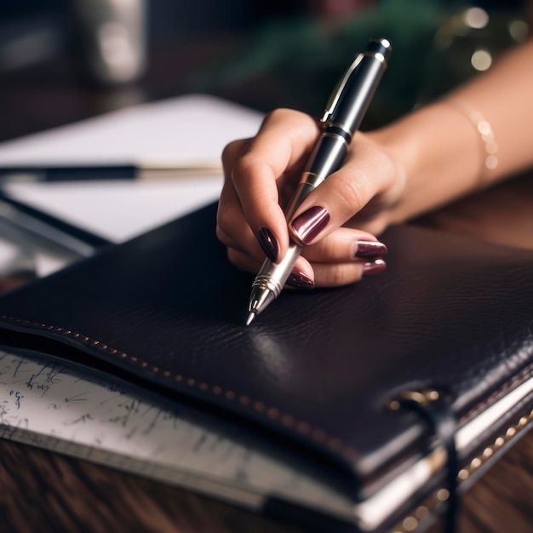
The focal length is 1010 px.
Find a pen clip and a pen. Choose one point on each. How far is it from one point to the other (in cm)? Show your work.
Pen clip: at (340, 89), depth ≈ 43.7 cm
Pen: at (325, 157), depth ≈ 42.5 cm
Gap across the image ≈ 3.1 cm
Depth gap = 43.7 - 42.5 = 1.2 cm
Straight-line distance = √(gap across the image² + depth gap²) = √(3.1² + 1.2²) = 3.3 cm
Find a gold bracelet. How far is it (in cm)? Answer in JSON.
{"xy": [481, 130], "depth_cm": 53.5}
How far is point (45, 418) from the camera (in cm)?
36.6
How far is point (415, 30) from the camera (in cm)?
70.1
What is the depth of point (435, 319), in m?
0.37
